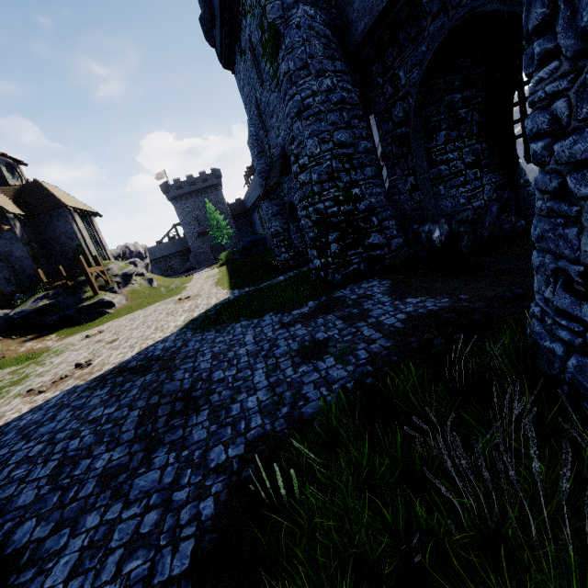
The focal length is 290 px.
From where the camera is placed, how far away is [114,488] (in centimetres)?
450

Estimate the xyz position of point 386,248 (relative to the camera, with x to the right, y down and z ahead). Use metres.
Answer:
(3.80, -1.87, 12.10)

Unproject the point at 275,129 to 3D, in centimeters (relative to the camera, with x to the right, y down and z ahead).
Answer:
(-98, -861, 1535)

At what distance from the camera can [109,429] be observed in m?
6.02

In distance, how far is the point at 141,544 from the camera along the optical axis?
343 centimetres

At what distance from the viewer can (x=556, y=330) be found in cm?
372

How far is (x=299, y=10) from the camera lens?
1102 centimetres

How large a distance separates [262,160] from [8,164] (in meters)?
26.1

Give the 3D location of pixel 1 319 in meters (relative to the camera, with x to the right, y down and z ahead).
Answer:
(-19.56, 1.69, 19.66)

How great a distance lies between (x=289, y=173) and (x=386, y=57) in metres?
5.72

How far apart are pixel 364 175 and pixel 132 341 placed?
38.0ft

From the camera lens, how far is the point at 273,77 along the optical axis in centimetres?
1298

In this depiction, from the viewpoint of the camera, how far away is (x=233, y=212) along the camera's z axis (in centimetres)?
6281

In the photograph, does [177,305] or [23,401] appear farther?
[177,305]

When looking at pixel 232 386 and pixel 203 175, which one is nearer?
pixel 232 386

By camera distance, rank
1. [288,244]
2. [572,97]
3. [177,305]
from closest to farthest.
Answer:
[572,97]
[177,305]
[288,244]

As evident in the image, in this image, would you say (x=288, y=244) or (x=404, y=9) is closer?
(x=404, y=9)

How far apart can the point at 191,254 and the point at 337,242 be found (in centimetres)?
5328

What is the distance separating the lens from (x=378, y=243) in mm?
11938

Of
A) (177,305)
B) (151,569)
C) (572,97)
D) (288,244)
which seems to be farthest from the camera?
(288,244)

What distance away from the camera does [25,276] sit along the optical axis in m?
24.0

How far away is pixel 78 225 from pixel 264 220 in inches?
1060

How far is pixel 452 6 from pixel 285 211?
12906mm
